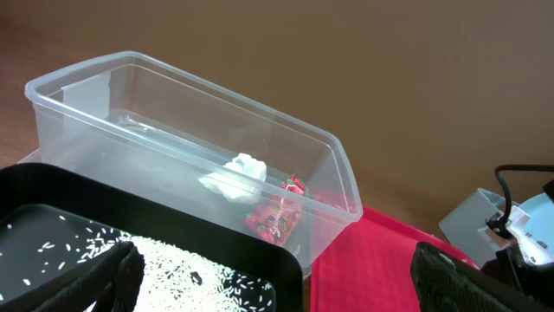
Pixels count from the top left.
Q: Is the black tray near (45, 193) still farther away than 350mm along the line the tool tip is pointing? Return JSON.
A: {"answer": false}
Q: Sideways move to line up with the black tray, please. Report lengths in mm. Return JSON. Use signs: + is left.
A: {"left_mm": 212}
